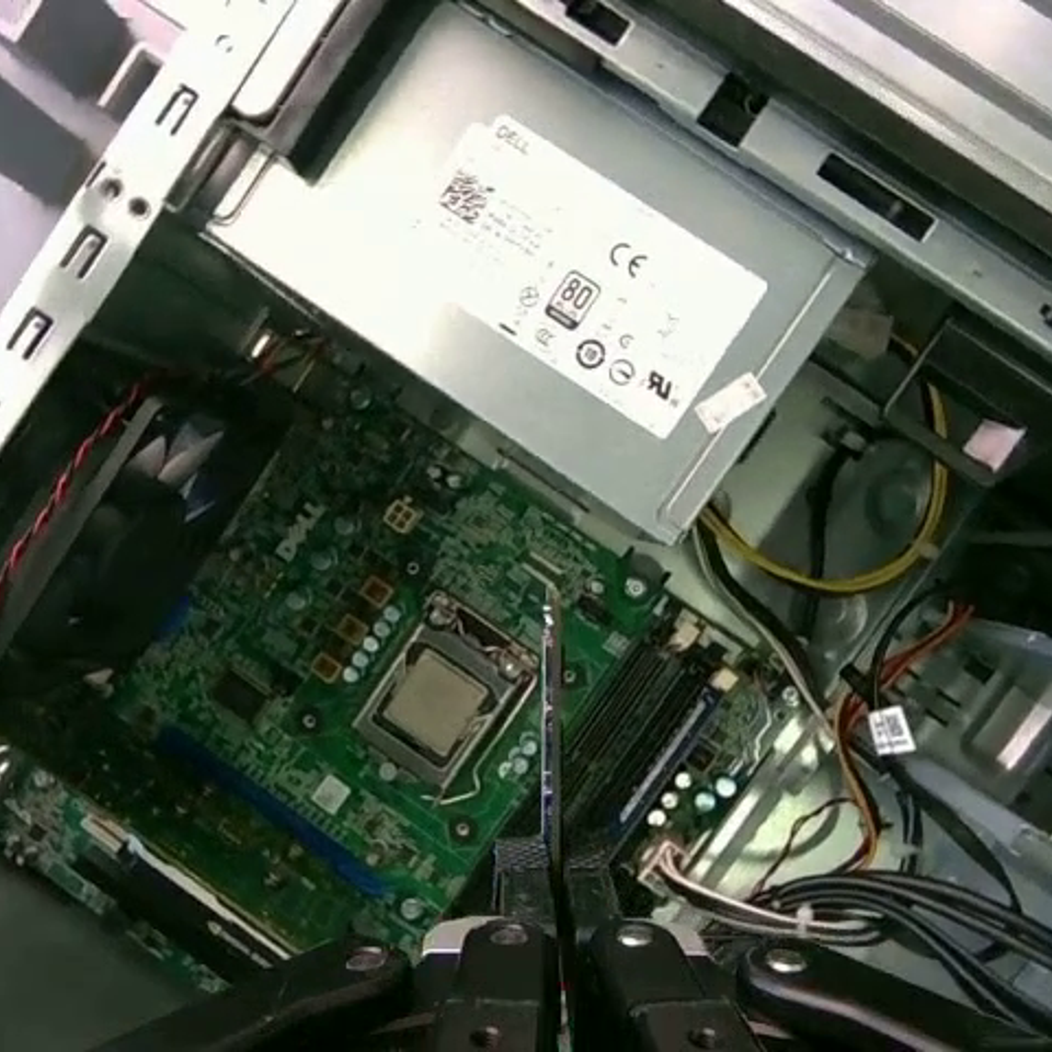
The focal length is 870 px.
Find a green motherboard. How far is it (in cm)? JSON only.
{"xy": [321, 746], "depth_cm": 34.9}
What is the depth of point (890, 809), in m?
0.332
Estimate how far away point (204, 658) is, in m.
0.352
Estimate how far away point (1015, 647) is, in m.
0.269
